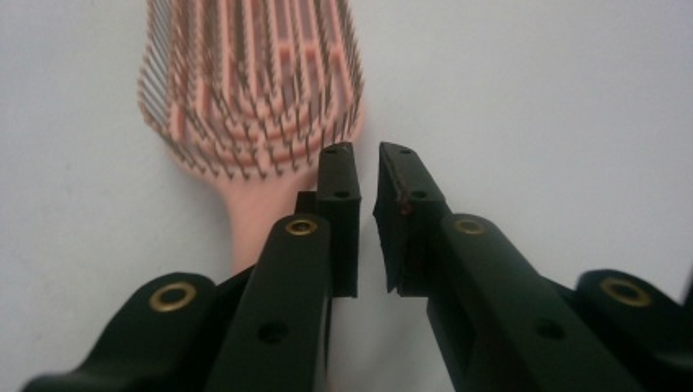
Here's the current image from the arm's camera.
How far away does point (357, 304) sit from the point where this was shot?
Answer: 4.6 inches
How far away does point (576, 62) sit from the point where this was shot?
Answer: 6.5 inches
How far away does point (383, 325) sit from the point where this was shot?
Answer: 4.5 inches
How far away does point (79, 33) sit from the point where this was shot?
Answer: 6.0 inches
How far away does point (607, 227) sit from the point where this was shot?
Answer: 5.2 inches
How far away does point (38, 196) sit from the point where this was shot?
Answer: 4.8 inches
